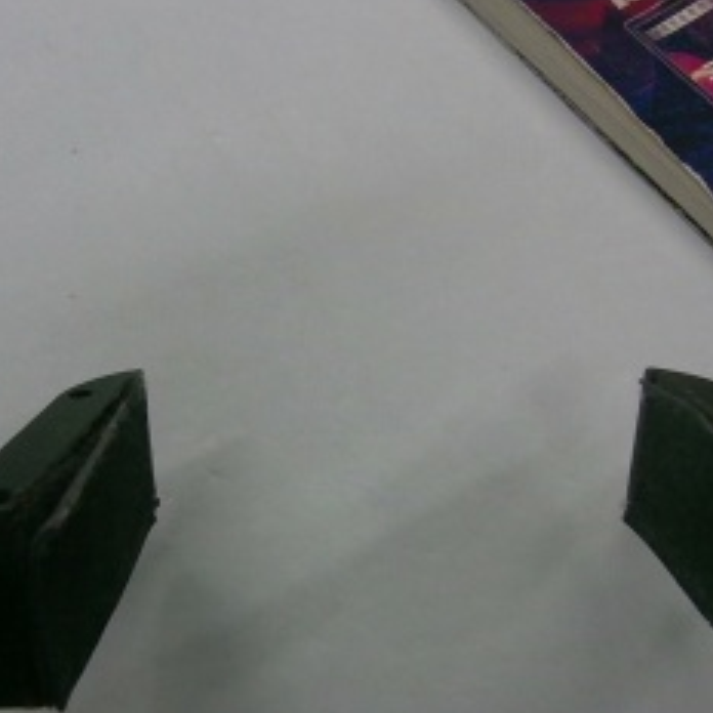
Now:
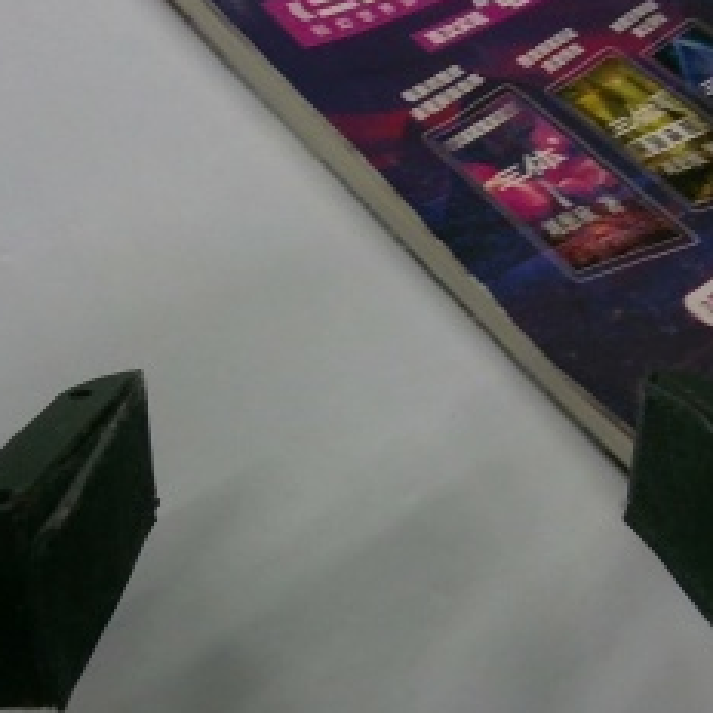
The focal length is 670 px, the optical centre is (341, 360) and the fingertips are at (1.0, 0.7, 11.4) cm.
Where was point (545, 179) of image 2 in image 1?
out of view
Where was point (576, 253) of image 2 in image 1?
out of view
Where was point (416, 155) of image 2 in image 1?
[618, 43]
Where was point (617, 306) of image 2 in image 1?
out of view
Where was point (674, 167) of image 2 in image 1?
out of view
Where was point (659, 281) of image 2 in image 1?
out of view
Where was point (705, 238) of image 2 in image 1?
out of view
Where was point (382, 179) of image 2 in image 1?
[590, 69]
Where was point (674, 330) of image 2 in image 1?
out of view
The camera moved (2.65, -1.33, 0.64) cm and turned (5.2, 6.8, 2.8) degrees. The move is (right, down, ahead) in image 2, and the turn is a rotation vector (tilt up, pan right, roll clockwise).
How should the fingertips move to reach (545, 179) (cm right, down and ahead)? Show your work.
In image 1: out of view, so can't triangulate
Depth ≈ 17.7 cm
Right of the camera = (x - centre x) × depth / focal length = (545 - 341) × 17.7 / 670 = 5.4 cm
Down from the camera = (y - centre y) × depth / focal length = (179 - 360) × 17.7 / 670 = -4.8 cm
From the fingertips = (right, down, depth) - fingertips = (5.4, -4.8, 17.7) - (1.0, 0.7, 11.4) = (4.4, -5.5, 6.3) cm
Is that point where the fingertips would close? no
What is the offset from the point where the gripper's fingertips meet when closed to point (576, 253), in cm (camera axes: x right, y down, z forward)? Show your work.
In image 1: out of view, so can't triangulate
Depth ≈ 16.2 cm
Right of the camera = (x - centre x) × depth / focal length = (576 - 341) × 16.2 / 670 = 5.7 cm
Down from the camera = (y - centre y) × depth / focal length = (253 - 360) × 16.2 / 670 = -2.6 cm
From the fingertips = (right, down, depth) - fingertips = (5.7, -2.6, 16.2) - (1.0, 0.7, 11.4) = (4.7, -3.3, 4.8) cm
Is that point where the fingertips would close? no
